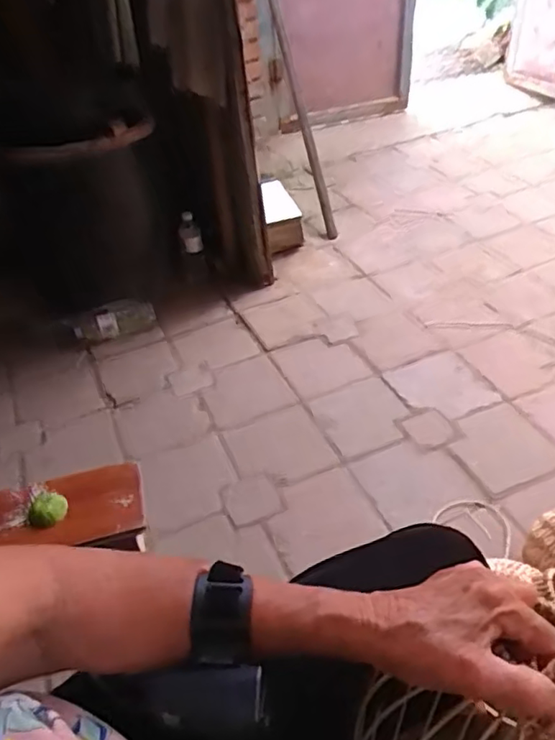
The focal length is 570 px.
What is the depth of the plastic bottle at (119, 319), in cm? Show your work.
Opposite edges: (72, 330), (154, 310)
Actual span: about 22.3 cm
Span in the image = sqrt((154 - 72)^2 + (330 - 310)^2) = 84 px
Distance from the camera = focal length * actual span / span in the image = 570 * 22.3 / 84 = 151.3 cm
